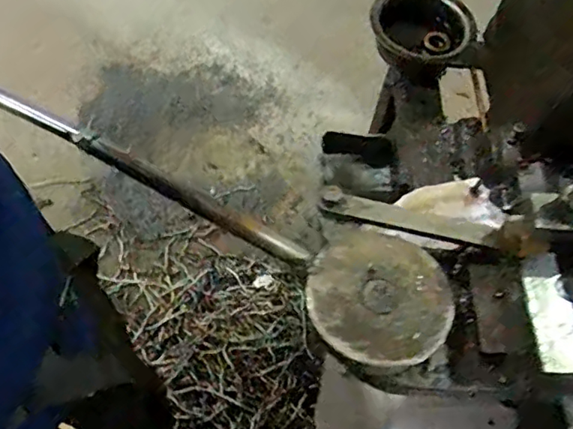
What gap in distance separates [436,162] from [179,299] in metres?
0.793

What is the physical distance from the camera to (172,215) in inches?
55.91

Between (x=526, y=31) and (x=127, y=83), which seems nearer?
(x=526, y=31)

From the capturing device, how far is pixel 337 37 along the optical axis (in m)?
1.535

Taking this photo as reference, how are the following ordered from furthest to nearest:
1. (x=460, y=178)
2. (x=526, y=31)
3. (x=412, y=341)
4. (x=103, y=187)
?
(x=103, y=187) > (x=460, y=178) > (x=526, y=31) > (x=412, y=341)

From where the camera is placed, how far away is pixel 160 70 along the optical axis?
1.691m

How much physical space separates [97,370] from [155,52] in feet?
4.774

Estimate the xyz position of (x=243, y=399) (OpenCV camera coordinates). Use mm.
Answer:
(-86, 367, 1123)

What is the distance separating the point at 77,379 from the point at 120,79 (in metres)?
1.377

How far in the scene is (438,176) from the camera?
0.662 m

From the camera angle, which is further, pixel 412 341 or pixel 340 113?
pixel 340 113

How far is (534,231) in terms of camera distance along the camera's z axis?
1.196ft

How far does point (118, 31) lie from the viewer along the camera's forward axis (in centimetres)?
174.9

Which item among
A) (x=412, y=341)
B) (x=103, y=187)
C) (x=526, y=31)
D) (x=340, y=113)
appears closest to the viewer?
(x=412, y=341)

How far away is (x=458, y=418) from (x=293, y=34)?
4.351 ft

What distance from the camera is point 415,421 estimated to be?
539 millimetres

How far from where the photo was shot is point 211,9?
170.5cm

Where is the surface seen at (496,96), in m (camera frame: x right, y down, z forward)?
(0.253, -0.142, 0.681)

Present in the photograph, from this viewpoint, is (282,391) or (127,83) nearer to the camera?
(282,391)

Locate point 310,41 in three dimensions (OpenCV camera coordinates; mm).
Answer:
(69, -490, 1603)

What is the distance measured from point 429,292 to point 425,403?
197mm

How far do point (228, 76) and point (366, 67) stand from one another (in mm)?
419

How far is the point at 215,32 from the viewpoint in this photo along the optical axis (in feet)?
5.589
